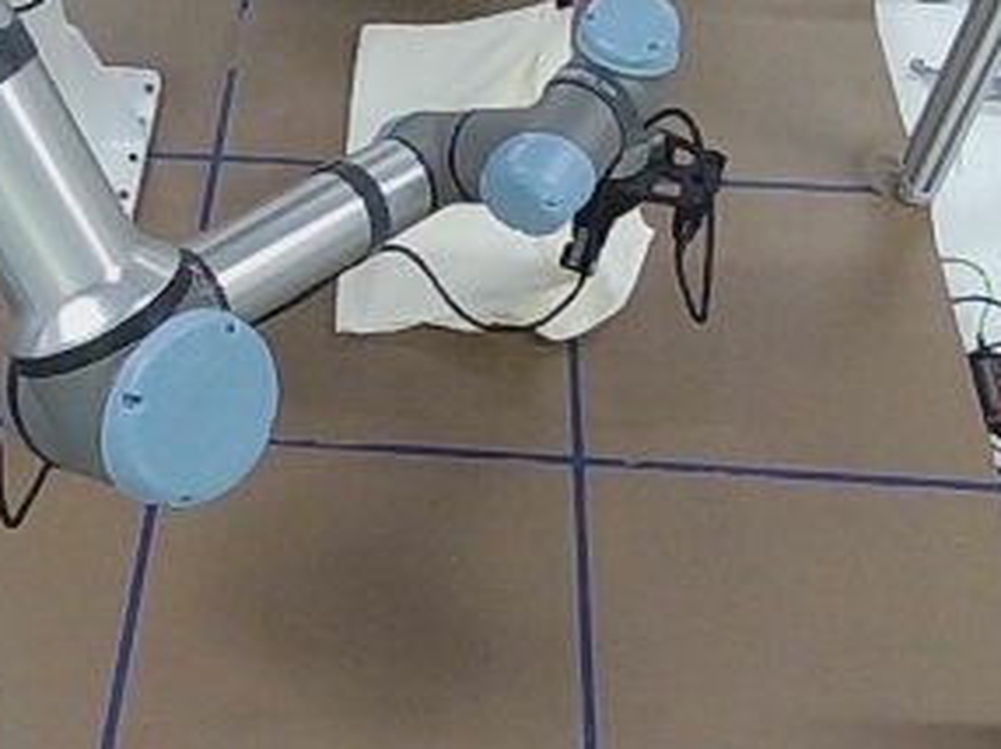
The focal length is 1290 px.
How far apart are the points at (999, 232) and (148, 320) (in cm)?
125.2
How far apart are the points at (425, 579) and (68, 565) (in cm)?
32.1
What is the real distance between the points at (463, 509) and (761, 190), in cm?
56.1
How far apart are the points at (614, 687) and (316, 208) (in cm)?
47.3
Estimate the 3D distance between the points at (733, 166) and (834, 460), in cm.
40.4
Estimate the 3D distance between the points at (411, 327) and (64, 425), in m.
0.630
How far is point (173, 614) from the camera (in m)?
1.138
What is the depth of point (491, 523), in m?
1.192
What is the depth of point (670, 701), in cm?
108.9
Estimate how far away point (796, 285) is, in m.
1.368
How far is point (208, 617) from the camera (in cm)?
113.5
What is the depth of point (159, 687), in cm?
109.6
